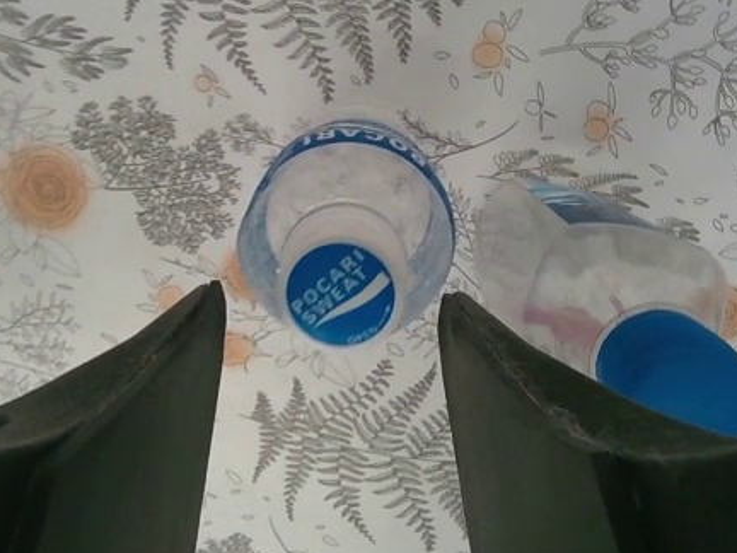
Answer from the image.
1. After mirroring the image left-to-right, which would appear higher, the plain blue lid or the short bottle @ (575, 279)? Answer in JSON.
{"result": "the short bottle"}
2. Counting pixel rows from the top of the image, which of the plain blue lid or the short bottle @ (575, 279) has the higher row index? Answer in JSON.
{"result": "the plain blue lid"}
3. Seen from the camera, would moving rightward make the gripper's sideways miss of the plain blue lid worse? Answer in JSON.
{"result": "no"}
